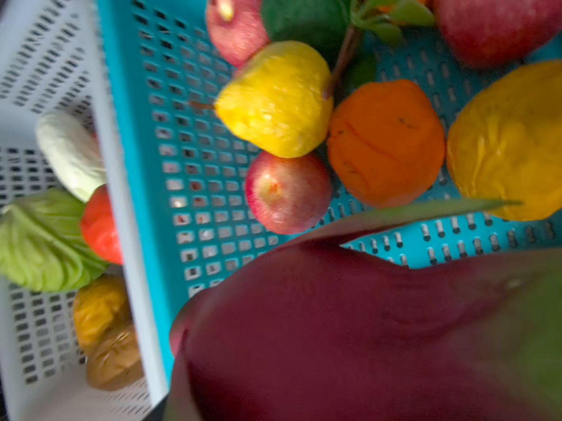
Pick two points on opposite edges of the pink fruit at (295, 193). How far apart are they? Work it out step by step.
True size ≈ 5.5 cm
Opposite edges: (246, 192), (331, 195)
Apparent size = √((331 - 246)² + (195 - 192)²) = 85 px
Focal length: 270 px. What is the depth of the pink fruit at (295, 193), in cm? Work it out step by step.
Depth = focal length · true size / apparent size = 270 · 5.5 / 85 = 17.5 cm
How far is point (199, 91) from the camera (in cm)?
19.5
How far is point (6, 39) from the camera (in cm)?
24.0
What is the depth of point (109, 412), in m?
0.225
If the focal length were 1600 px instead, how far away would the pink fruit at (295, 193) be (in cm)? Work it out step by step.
Depth = focal length · true size / apparent size = 1600 · 5.5 / 85 = 103.5 cm
